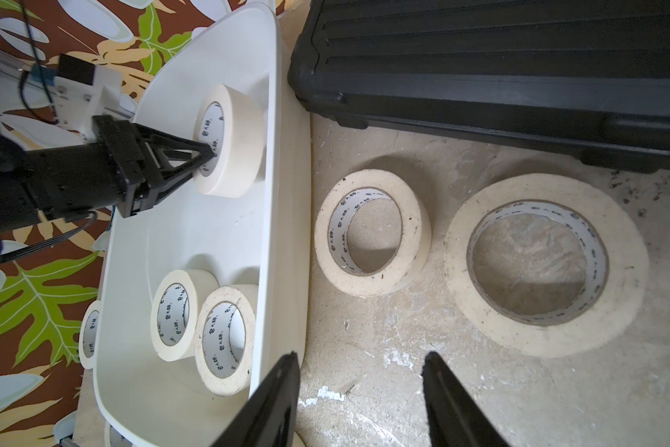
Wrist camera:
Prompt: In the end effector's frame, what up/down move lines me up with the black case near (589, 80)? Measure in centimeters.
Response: Move the gripper 9.2 centimeters up.

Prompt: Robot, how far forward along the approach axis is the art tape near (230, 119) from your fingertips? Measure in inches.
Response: About 8.9 inches along the axis.

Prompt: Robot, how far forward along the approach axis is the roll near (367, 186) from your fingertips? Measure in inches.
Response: About 6.8 inches along the axis.

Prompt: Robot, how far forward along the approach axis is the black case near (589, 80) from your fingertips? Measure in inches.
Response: About 3.9 inches along the axis.

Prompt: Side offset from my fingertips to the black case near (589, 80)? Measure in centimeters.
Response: Estimate: 13.0 centimeters right.

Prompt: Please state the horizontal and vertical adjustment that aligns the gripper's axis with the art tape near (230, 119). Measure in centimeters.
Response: You'd move 13.9 centimeters left and 6.1 centimeters up.

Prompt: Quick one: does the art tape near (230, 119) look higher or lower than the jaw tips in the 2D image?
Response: In the 2D image, the art tape near (230, 119) appears higher than the jaw tips.

